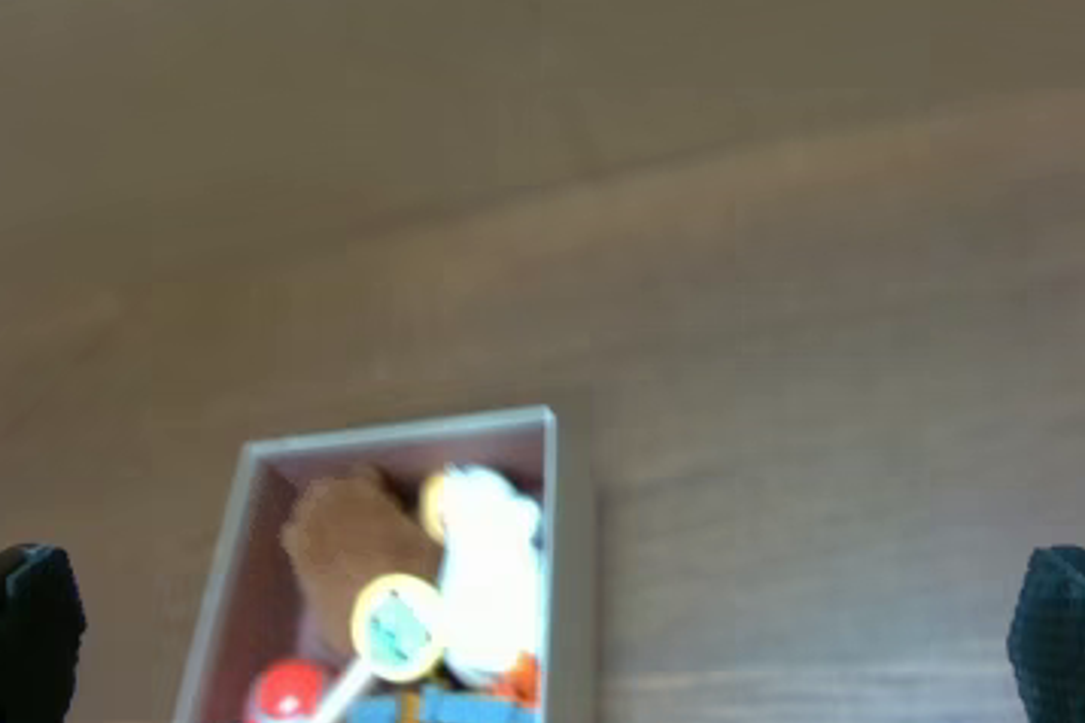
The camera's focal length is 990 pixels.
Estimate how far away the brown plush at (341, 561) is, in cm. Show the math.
True size ≈ 6.7 cm
Opposite edges: (305, 592), (404, 510)
Size in the image = √((404 − 305)² + (592 − 510)²) = 129 px
Distance from the camera = focal length × true size ÷ size in the image = 990 × 6.7 ÷ 129 = 51.4 cm
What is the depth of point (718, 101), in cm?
70.0
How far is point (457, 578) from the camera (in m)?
0.512
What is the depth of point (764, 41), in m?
0.657
